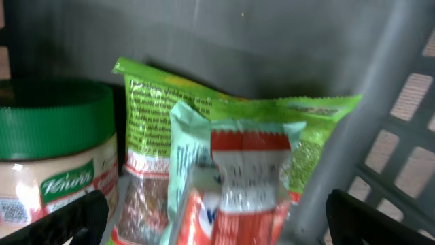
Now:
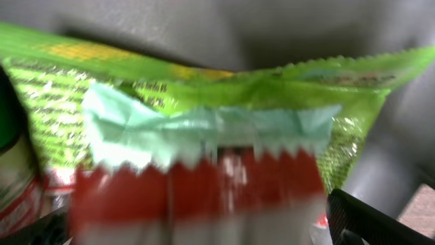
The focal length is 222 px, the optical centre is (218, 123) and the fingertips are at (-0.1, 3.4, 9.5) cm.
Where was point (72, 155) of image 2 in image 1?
[145, 143]
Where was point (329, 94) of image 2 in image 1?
[302, 117]
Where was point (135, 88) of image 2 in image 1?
[195, 103]
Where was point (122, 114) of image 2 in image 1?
[188, 118]
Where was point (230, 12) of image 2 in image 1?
[248, 63]
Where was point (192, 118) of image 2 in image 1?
[225, 123]
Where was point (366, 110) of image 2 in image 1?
[323, 128]
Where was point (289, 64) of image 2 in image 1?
[280, 98]
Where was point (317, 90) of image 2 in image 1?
[295, 114]
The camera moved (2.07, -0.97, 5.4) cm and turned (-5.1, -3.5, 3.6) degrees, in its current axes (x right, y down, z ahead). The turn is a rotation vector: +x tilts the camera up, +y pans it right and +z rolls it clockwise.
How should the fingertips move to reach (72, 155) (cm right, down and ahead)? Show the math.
Same point in image 1: (145, 143)
Lens distortion: small
Corrected for the turn = (145, 143) rotated by (5.1, 3.5, -3.6) degrees = (161, 127)
Disparity in x = 161 − 72 = 89 px
Pixels from centre = 161 − 218 = -57 px
Depth = (focal length × move right − pixels from centre × move ahead) / disparity = (222 × 2.07 − (-57) × 5.4) / 89 = (459.54 − (-307.8)) / 89 = 767.34 / 89 = 8.6 cm
Right of the camera = (x − centre x) × depth / focal length = (72 − 218) × 8.6 / 222 = -5.7 cm
Down from the camera = (y − centre y) × depth / focal length = (155 − 123) × 8.6 / 222 = 1.2 cm
Offset = (right, down, depth) − fingertips = (-5.7, 1.2, 8.6) − (-0.1, 3.4, 9.5) = (-5.6, -2.2, -0.9) cm
Between the fingers? no
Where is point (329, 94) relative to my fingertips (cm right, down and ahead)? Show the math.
Same point in image 1: (302, 117)
Lens distortion: small, but the shift is too small to rely on once the turn is undone
Estimated depth ≈ 8.4 cm
Right of the camera = (x − centre x) × depth / focal length = (329 − 218) × 8.4 / 222 = 4.2 cm
Down from the camera = (y − centre y) × depth / focal length = (94 − 123) × 8.4 / 222 = -1.1 cm
Offset = (right, down, depth) − fingertips = (4.2, -1.1, 8.4) − (-0.1, 3.4, 9.5) = (4.3, -4.5, -1.1) cm
Between the fingers? no
